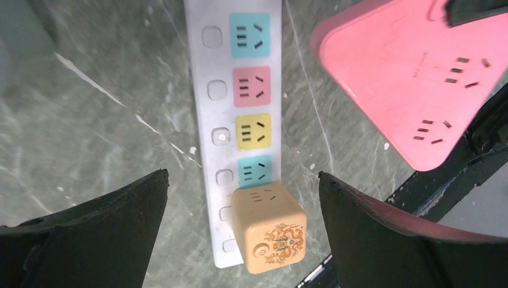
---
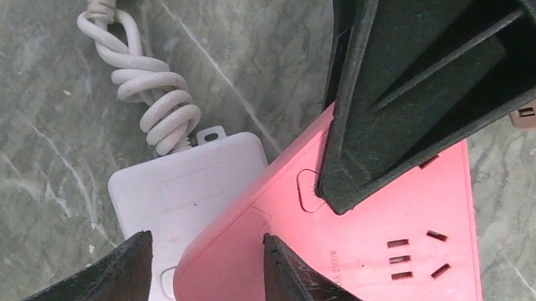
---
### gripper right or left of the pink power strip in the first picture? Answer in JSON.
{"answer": "left"}

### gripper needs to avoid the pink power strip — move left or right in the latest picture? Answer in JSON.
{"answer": "left"}

